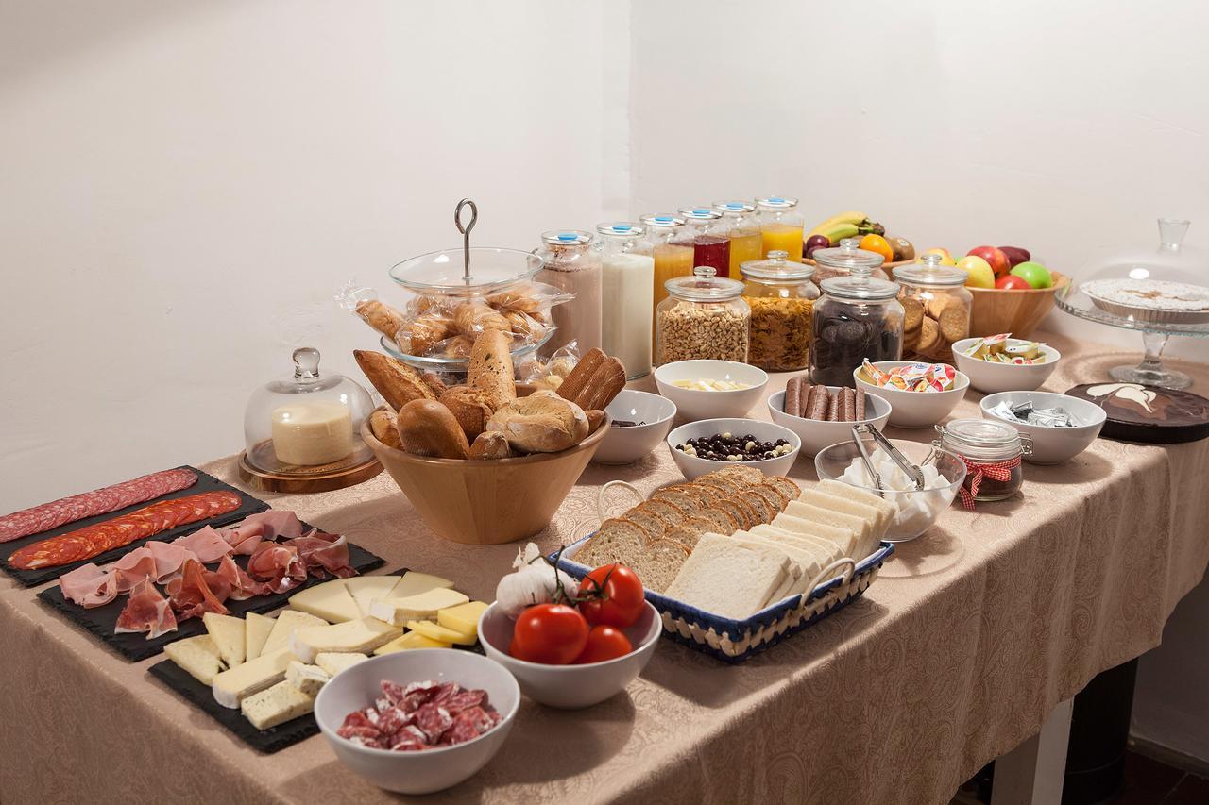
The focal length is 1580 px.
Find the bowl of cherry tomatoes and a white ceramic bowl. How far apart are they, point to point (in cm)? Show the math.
Bowl of cherry tomatoes: at (578, 640), depth ~ 142.4 cm
White ceramic bowl: at (426, 761), depth ~ 131.6 cm
Offset in the image plane ~ 15.1 cm
Depth offset = 142.4 - 131.6 = 10.8 cm
Straight-line distance = sqrt(offset in the image plane**2 + depth offset**2) = sqrt(15.1**2 + 10.8**2) = 18.6 cm
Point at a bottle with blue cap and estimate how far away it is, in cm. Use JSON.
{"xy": [626, 293], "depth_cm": 233.0}
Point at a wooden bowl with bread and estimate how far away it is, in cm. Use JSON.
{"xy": [487, 439], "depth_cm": 167.8}
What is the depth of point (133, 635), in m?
1.58
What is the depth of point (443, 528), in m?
1.78
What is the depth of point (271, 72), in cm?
297.5
